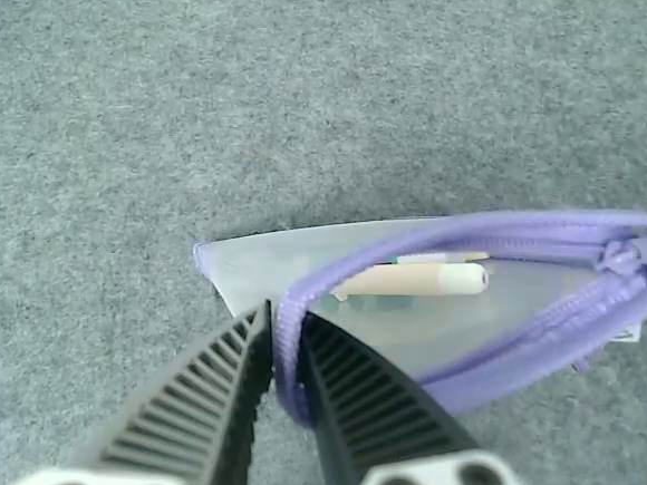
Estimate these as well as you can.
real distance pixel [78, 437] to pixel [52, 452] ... 15 millimetres
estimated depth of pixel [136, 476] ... 74 millimetres
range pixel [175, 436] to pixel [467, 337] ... 227 millimetres
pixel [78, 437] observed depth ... 285 millimetres
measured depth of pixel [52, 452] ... 282 millimetres
